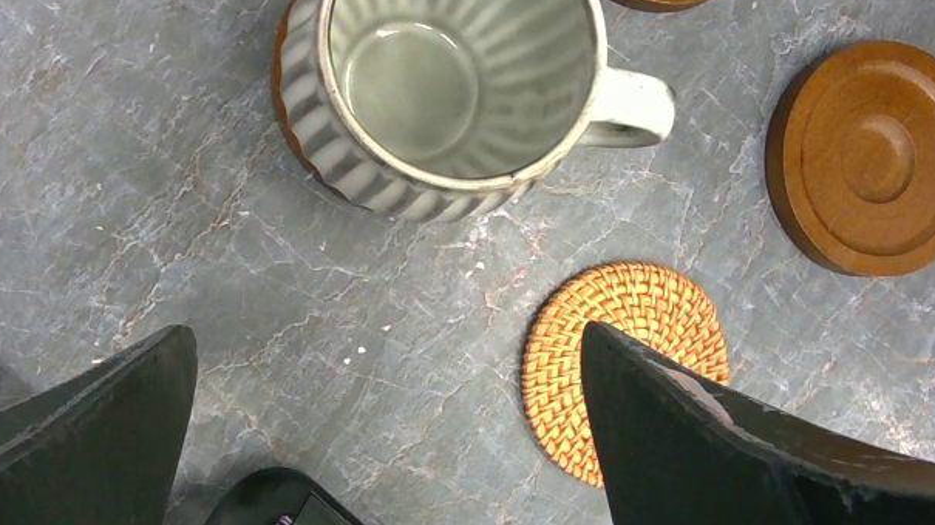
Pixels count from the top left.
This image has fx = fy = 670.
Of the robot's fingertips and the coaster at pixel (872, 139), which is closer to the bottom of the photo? The robot's fingertips are closer to the bottom edge than the coaster at pixel (872, 139).
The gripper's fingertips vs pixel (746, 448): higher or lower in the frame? The gripper's fingertips are higher in the frame.
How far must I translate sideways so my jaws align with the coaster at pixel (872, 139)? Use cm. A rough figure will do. Estimate: 23 centimetres to the right.
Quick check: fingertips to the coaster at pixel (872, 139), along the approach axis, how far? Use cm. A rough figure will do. 16 centimetres along the approach axis.
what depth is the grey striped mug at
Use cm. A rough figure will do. Looks like 27 centimetres.
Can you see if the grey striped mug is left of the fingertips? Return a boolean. false
